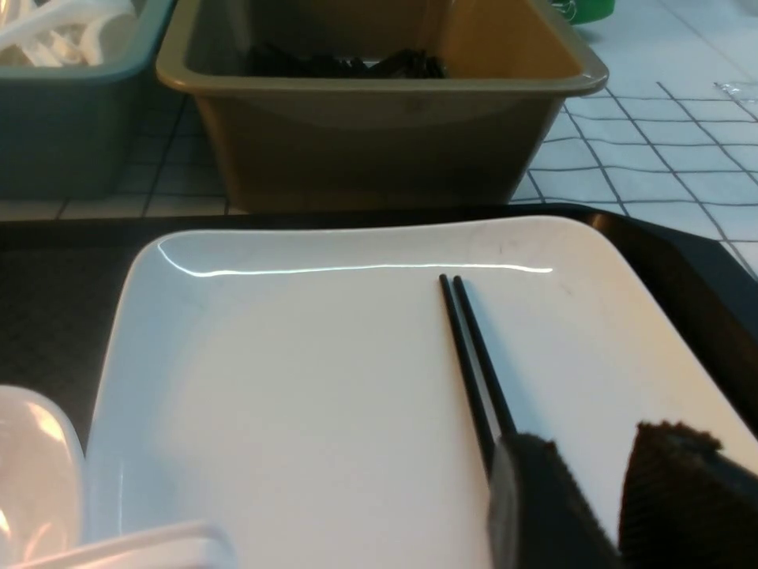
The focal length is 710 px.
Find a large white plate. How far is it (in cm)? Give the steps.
Position in the image: (283, 429)
Edge pixels: (95, 409), (713, 383)
Span in pixels = sqrt((713 - 95)^2 + (409 - 383)^2) = 619 px
True span ≈ 25.9 cm
Distance = focal length * true span / span in pixels = 710 * 25.9 / 619 = 29.7 cm
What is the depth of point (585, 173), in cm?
49.3
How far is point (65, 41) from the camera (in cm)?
46.4
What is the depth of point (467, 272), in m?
0.38
